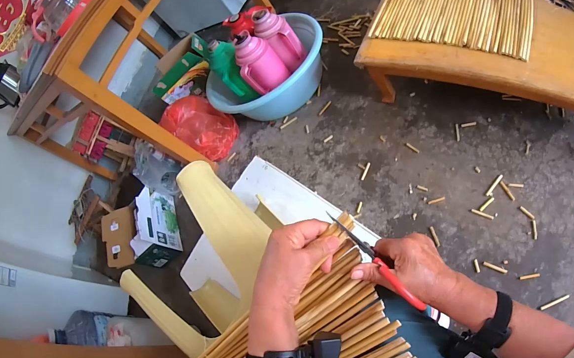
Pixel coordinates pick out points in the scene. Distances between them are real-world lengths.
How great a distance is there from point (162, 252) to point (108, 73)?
673mm

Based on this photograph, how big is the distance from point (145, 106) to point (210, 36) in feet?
2.053

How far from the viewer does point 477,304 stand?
0.263 m

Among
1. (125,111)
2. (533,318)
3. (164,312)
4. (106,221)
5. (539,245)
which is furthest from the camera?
(106,221)

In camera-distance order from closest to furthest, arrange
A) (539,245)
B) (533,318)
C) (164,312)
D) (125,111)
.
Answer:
(533,318) → (164,312) → (539,245) → (125,111)

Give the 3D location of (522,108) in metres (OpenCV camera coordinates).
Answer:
(0.732, -0.256, 0.746)

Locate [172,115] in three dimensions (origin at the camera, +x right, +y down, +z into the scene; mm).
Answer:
(-420, -232, 1032)

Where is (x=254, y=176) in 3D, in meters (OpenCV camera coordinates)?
(-0.085, -0.009, 0.797)

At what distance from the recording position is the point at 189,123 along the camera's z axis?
1053 mm

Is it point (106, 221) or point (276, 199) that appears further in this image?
point (106, 221)

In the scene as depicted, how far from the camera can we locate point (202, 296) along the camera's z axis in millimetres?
695

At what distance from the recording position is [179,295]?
109.1 centimetres

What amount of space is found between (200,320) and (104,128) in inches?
43.77

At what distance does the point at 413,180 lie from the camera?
0.826 metres

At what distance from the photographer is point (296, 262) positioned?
0.960 feet

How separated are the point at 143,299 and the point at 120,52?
71.8 centimetres

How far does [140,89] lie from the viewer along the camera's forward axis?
1828 mm

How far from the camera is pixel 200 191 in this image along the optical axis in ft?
1.601

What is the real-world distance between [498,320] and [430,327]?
0.097 m

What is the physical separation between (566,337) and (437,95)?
0.871 metres

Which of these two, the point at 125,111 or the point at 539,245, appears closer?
the point at 539,245

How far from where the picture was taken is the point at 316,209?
0.689 m

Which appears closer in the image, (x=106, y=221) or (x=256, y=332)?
(x=256, y=332)
